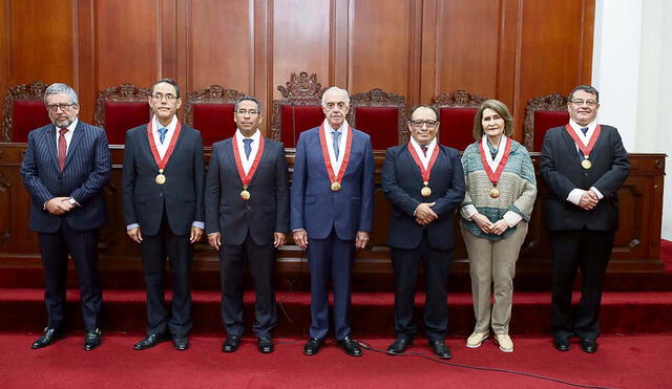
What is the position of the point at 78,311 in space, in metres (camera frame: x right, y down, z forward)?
(-1.53, 0.70, 3.15)

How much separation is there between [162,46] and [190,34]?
1.02ft

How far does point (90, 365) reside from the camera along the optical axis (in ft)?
8.74

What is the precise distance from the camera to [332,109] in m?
2.78

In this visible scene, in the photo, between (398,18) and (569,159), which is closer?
(569,159)

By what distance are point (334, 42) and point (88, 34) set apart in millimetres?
2425

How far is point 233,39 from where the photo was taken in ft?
17.4

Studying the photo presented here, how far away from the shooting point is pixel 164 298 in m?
2.99

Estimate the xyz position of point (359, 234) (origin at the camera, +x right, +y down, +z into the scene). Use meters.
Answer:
(0.12, 0.21, 2.80)

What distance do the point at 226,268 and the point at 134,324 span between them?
2.54 feet

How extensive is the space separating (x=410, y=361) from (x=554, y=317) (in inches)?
35.3

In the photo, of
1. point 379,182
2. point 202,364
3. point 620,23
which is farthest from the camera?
point 620,23

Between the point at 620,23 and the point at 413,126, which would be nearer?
the point at 413,126

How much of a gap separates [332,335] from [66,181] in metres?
1.71

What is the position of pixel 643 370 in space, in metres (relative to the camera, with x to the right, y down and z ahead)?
(1.56, 0.89, 2.69)

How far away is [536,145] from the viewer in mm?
5301

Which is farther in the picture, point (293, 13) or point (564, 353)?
point (293, 13)

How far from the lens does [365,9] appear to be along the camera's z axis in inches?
209

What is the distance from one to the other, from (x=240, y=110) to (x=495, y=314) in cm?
179

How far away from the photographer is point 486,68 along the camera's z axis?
5.39 meters

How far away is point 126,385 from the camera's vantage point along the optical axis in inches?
96.3

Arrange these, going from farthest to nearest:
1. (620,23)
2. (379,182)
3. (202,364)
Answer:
(620,23), (379,182), (202,364)

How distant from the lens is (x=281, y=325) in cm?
314
